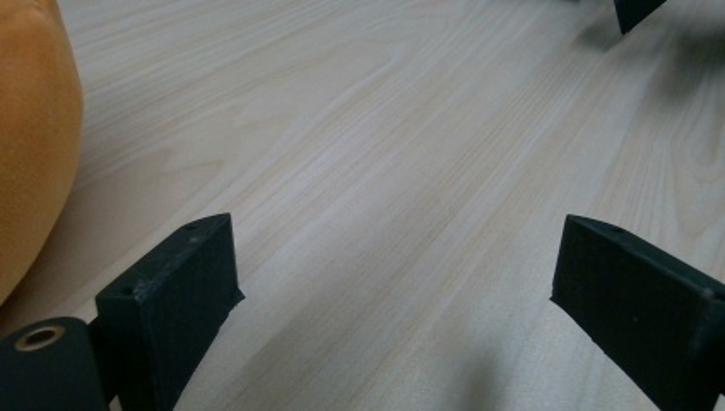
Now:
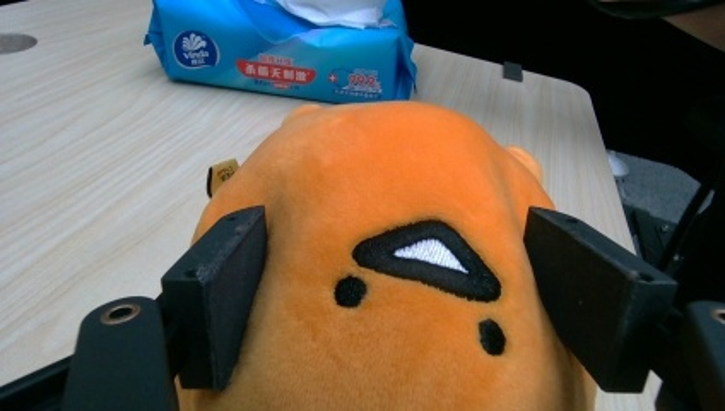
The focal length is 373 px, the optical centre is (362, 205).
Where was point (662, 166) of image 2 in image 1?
out of view
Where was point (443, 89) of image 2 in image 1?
out of view
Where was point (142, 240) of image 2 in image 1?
[311, 66]
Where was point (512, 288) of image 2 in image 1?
out of view
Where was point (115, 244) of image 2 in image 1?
[288, 64]
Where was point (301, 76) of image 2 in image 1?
out of view
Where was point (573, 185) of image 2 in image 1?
out of view
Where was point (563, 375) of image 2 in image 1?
out of view
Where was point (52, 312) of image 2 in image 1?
[239, 102]
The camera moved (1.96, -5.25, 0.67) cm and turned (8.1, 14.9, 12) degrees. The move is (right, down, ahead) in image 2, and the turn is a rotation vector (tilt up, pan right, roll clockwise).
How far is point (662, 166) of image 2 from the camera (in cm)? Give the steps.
Match in image 1: out of view, so can't triangulate
Depth ~ 158.1 cm
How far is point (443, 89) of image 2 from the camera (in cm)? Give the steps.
Match in image 1: out of view, so can't triangulate
Depth ~ 35.9 cm
